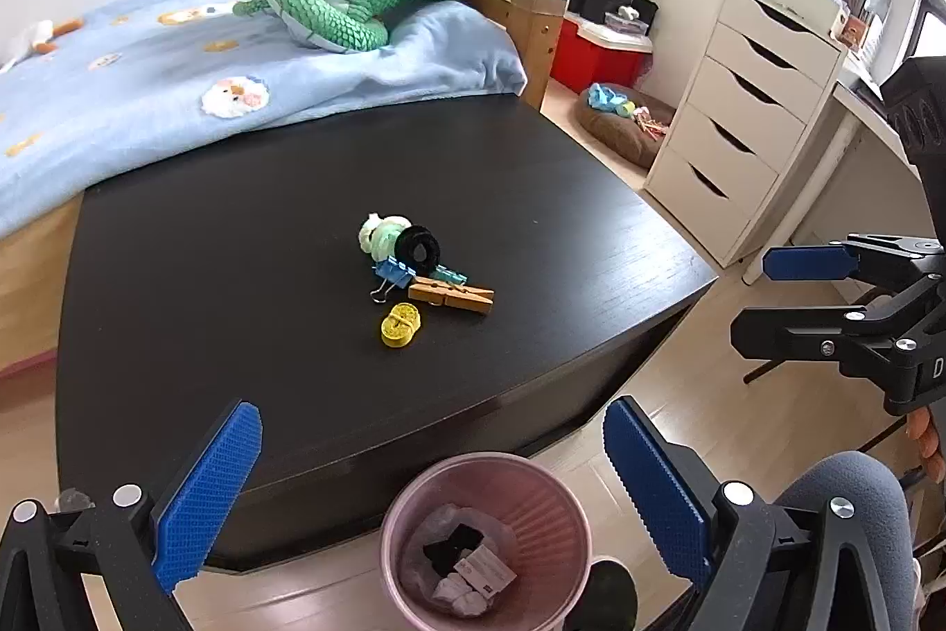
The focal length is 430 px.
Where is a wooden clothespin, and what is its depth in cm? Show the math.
Location: (452, 295)
Endpoints: (409, 287), (493, 304)
Size in the image = √((493 − 409)² + (304 − 287)²) = 86 px
True size ≈ 6.1 cm
Distance = focal length × true size ÷ size in the image = 430 × 6.1 ÷ 86 = 30.5 cm
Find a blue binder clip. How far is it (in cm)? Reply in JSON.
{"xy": [391, 277], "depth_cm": 30.1}
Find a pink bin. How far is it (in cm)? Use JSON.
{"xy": [484, 550], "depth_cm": 47.2}
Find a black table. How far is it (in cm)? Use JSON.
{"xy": [262, 304], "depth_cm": 29.4}
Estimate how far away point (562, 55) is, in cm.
151.0
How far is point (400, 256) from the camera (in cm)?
30.9
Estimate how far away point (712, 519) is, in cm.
5.8
